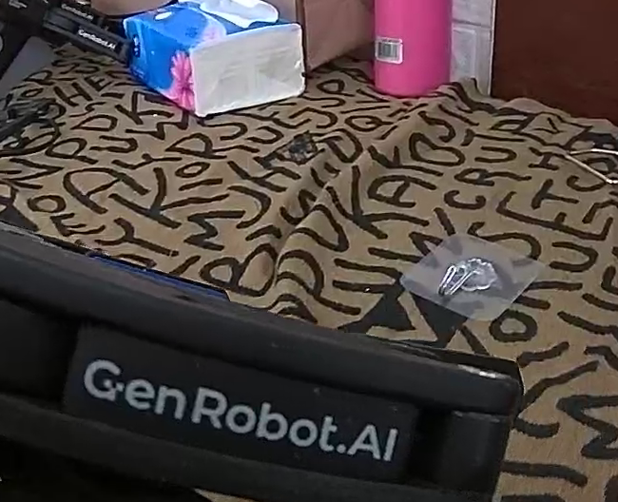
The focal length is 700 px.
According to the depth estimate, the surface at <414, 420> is 8.3 centimetres from the camera.
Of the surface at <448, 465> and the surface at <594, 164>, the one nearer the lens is the surface at <448, 465>.
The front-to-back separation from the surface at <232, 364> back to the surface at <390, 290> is 27.5 centimetres.
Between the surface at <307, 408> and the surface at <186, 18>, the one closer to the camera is the surface at <307, 408>.
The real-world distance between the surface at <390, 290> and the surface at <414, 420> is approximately 26.8 centimetres.
